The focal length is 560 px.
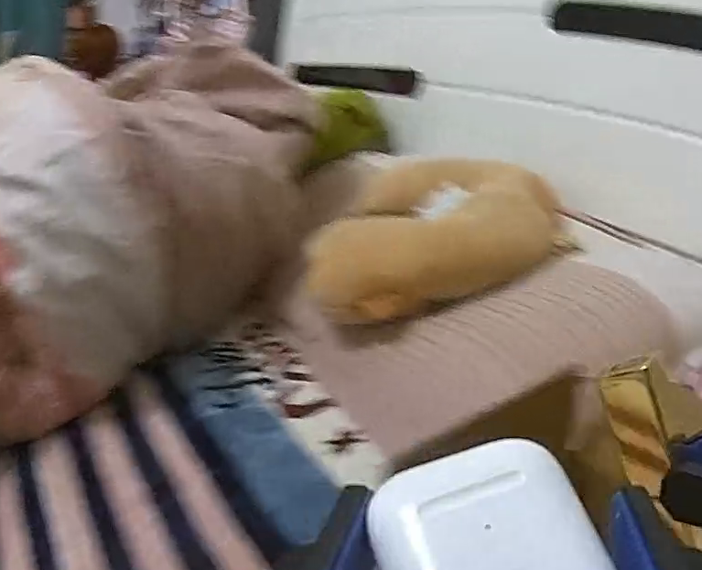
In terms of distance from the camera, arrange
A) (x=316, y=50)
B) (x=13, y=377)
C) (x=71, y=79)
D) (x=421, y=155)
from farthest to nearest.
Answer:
(x=316, y=50) → (x=421, y=155) → (x=71, y=79) → (x=13, y=377)

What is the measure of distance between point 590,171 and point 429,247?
1.068 ft

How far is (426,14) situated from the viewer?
95.6 centimetres

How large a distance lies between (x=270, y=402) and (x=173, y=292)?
0.167 metres

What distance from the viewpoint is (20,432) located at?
21.32 inches

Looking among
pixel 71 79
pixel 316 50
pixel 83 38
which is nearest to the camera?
pixel 71 79

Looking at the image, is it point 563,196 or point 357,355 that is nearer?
point 357,355

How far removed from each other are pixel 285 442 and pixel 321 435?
3.8 centimetres

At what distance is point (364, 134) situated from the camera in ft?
3.124

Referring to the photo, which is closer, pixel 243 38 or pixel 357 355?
pixel 357 355

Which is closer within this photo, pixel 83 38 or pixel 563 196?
pixel 563 196

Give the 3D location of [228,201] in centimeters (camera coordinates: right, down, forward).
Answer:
(-14.1, -9.4, 62.2)

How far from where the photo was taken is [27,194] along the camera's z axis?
0.501 meters

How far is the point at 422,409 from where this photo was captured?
1.545ft

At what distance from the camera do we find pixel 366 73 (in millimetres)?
1136

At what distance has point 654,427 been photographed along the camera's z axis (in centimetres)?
26.6

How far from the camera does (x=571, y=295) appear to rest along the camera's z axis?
0.520 metres

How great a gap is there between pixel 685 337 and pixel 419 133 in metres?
0.674

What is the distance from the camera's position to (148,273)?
57.2 cm

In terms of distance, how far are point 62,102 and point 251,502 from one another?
1.518ft

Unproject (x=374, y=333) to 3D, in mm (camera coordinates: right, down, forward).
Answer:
(24, 50, 575)

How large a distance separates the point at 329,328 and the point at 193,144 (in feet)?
0.862

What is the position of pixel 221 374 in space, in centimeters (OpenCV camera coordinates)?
(-15.8, 10.3, 65.9)
